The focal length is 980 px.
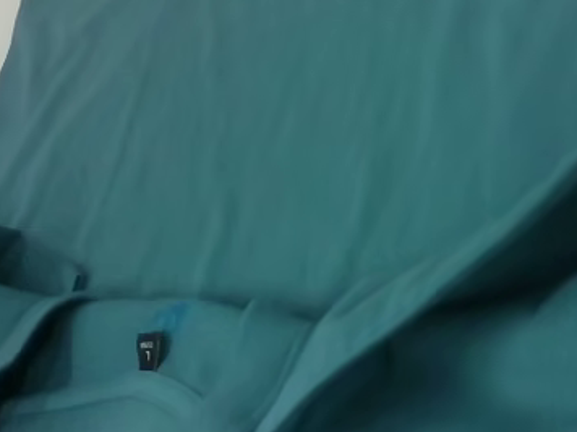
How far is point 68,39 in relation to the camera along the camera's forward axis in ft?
2.028

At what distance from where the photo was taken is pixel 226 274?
14.97 inches

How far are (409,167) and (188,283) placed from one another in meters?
0.110

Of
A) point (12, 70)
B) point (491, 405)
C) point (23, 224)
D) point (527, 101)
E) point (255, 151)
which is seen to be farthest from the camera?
point (12, 70)

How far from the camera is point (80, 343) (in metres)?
0.423

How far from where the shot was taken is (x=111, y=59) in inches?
21.94

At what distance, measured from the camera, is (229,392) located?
0.339 m

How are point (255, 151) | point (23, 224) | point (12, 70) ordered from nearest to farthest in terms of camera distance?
point (255, 151) < point (23, 224) < point (12, 70)

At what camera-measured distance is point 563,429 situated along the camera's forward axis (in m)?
0.244

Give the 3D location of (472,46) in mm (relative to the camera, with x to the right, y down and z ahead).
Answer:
(64, -59, 341)

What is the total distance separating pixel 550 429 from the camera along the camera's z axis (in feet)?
0.810

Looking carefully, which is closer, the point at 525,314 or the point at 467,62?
the point at 525,314

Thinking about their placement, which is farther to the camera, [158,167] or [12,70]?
[12,70]

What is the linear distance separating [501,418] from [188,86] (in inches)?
10.55

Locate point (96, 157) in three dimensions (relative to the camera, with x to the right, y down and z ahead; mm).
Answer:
(-98, -30, 511)

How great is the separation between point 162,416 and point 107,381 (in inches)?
1.78

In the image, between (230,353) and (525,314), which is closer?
(525,314)

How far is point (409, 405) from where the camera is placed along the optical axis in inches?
11.11

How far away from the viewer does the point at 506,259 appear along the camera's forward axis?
0.276m

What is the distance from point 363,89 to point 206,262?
0.093 m

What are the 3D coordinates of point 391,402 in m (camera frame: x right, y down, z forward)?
(0.030, 0.055, 0.287)

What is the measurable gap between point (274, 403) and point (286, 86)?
0.149m

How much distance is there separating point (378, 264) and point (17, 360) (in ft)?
0.605
